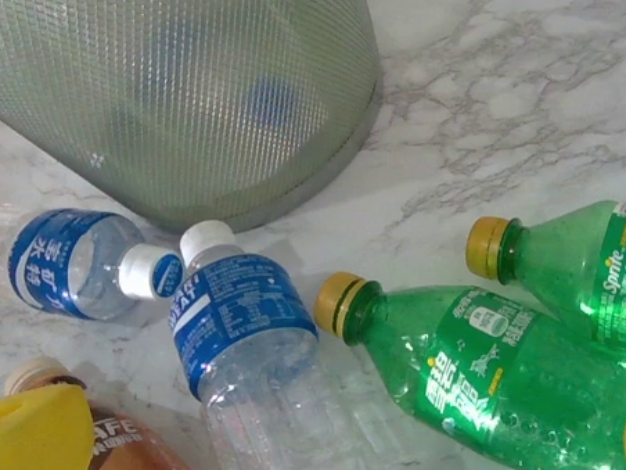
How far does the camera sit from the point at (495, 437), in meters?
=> 0.194m.
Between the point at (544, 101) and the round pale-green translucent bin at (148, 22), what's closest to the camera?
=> The round pale-green translucent bin at (148, 22).
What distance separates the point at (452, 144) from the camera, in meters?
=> 0.323m.
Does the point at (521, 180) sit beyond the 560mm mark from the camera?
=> No.
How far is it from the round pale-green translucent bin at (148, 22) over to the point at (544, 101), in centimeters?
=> 22.7cm.
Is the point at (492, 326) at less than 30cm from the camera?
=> Yes.
